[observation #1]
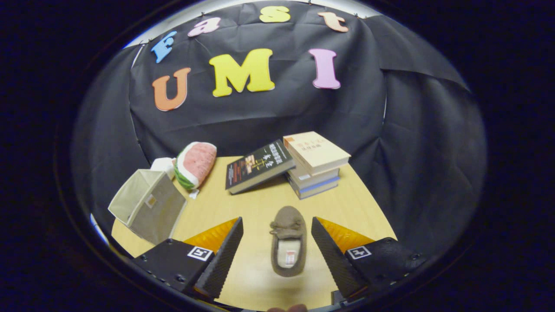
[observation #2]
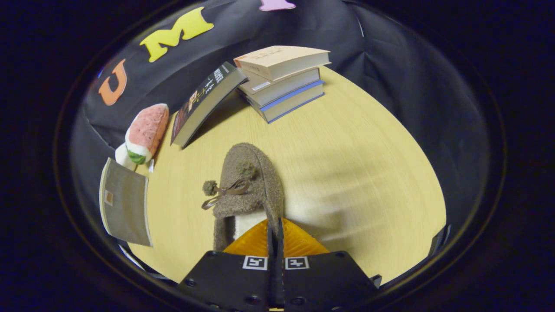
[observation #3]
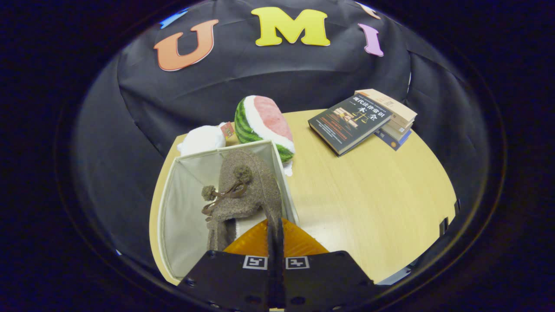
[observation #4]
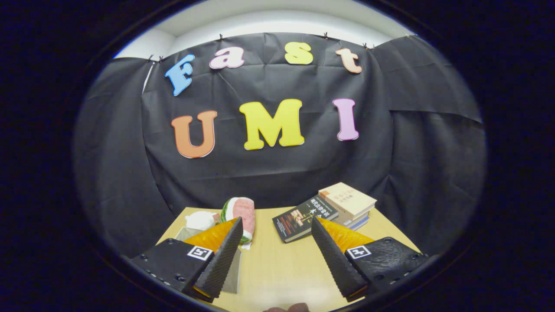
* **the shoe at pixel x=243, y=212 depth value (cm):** 55
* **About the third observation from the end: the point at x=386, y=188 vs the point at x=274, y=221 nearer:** point at x=274, y=221
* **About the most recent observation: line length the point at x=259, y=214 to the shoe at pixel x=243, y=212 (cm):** 19
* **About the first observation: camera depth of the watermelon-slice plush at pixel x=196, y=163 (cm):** 50
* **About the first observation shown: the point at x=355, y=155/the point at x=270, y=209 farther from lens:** point at x=355, y=155
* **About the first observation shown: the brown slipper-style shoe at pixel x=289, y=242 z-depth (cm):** 27
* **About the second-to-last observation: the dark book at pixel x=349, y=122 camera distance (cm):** 40
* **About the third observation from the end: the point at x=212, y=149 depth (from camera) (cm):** 29
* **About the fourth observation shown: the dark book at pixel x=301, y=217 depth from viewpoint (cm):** 55
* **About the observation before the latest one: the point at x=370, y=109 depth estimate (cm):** 39
